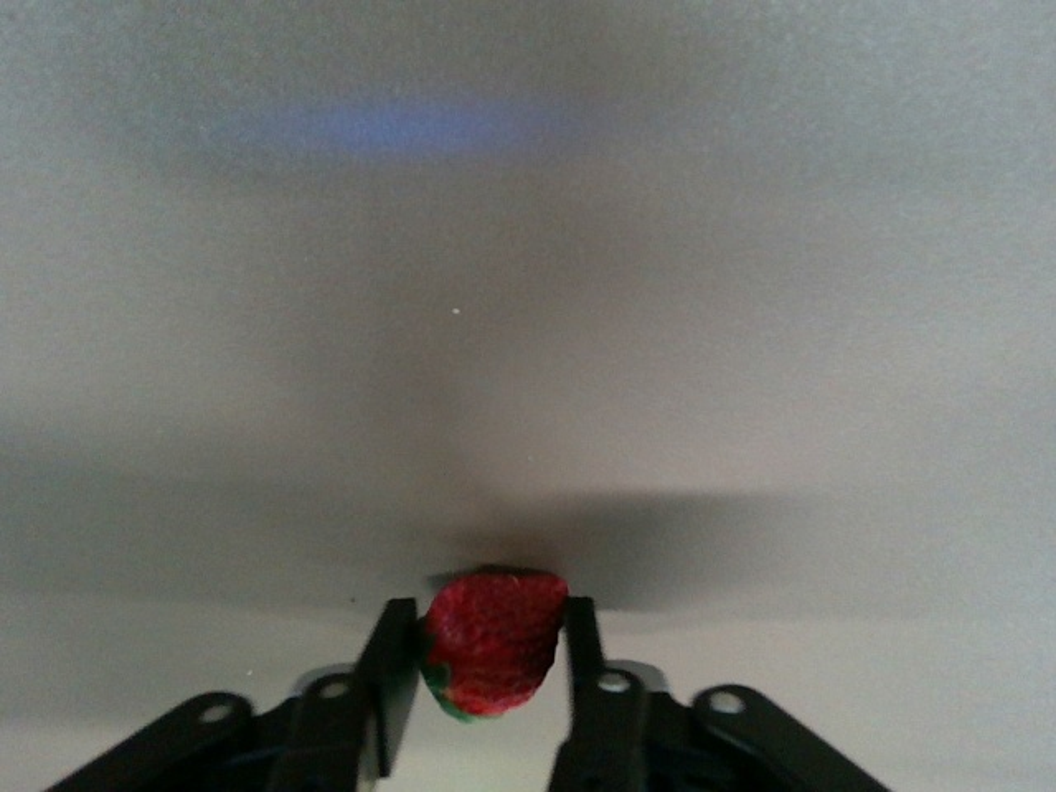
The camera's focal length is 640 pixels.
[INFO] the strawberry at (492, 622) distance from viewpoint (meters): 0.143
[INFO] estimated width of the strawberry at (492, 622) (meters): 0.030
